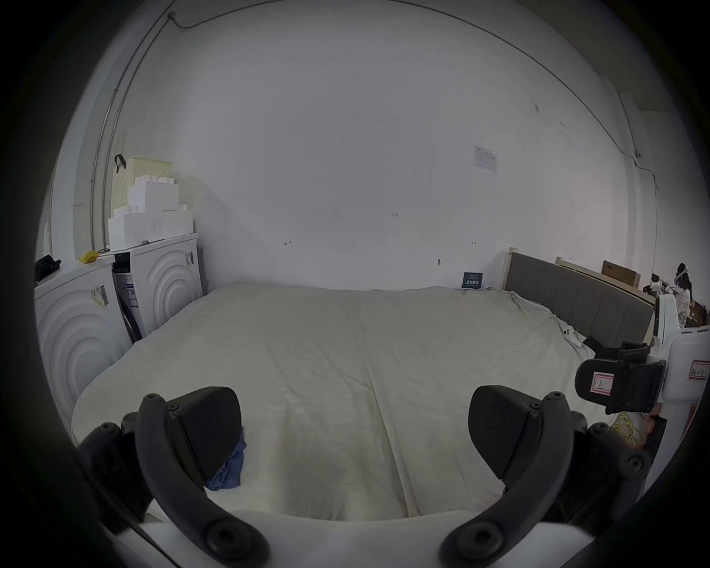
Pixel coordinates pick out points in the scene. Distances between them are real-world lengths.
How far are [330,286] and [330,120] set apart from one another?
3.488ft

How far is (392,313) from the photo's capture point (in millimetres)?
956

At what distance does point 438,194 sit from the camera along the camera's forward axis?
1220 mm

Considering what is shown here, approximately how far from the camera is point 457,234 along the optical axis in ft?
4.29

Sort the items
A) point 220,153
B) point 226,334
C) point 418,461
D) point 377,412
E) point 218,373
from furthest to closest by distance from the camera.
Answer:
point 220,153
point 226,334
point 218,373
point 377,412
point 418,461

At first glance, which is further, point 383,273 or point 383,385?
point 383,273

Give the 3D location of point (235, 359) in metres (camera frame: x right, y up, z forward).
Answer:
(-0.367, -0.228, 0.547)

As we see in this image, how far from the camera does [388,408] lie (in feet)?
1.44

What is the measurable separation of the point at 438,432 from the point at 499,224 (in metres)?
1.52

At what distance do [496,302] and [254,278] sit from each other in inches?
60.65

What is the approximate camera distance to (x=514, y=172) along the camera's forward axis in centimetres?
118.2

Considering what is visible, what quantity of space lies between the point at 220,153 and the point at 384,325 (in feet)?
4.76

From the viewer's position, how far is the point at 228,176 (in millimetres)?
1076

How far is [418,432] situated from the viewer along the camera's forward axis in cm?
36.9

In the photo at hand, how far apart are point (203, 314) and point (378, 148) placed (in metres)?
1.31

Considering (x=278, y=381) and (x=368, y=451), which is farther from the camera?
(x=278, y=381)

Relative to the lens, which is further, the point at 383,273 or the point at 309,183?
the point at 383,273

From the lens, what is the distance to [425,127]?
1.07 m

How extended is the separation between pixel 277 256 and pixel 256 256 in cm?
15.0

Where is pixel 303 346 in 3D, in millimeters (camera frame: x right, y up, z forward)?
(-172, -203, 658)

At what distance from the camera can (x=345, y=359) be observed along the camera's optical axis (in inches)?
23.93

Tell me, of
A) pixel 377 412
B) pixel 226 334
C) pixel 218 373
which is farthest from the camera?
pixel 226 334

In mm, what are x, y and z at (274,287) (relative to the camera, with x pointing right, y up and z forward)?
(-483, -17, 1191)
